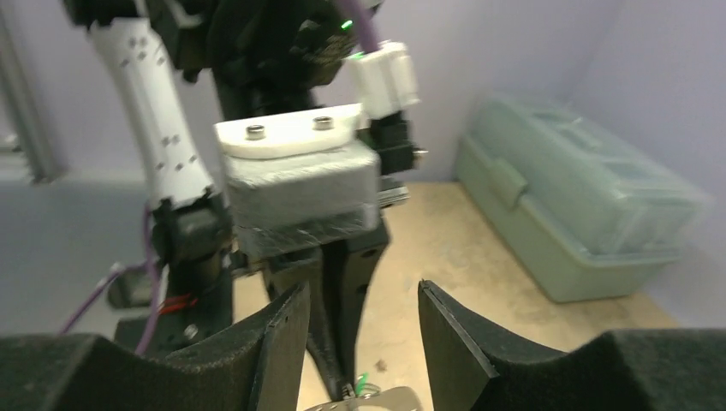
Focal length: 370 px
1. Work out how far point (37, 164) is from the camera's viewpoint. [centimeters] Return JSON.
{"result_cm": 60.7}
2. Estimate the distance from the camera to point (283, 269). [centimeters] Return JSON.
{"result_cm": 14.9}
3. In the actual world, point (235, 297) is how far from point (37, 164)? [centimeters] Return JSON.
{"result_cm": 42.5}
4. From where this photo was taken, how far away is point (538, 207)? [centimeters] Return JSON.
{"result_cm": 61.8}
5. Can you tell how far point (654, 205) is from the camera? [centimeters] Return JSON.
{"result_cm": 50.2}
